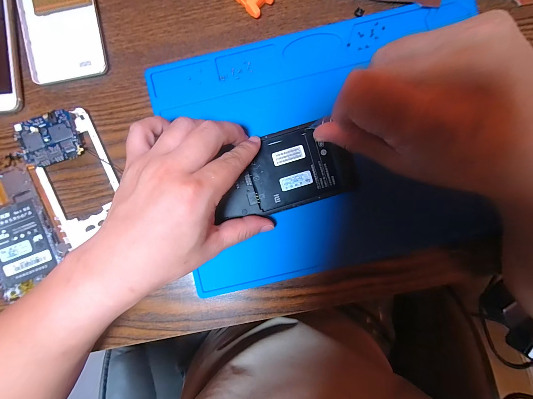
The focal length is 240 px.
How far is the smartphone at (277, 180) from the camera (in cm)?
22.5
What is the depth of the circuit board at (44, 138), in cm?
22.9
